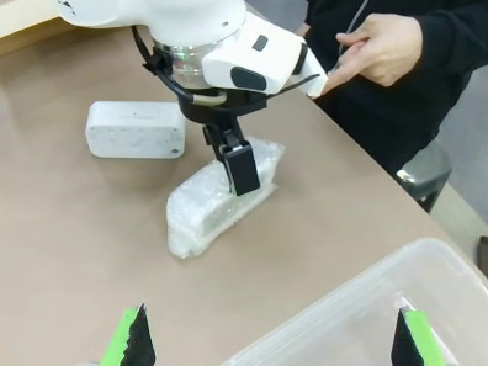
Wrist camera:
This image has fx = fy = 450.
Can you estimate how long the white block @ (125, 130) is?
Somewhere around 13.3 centimeters.
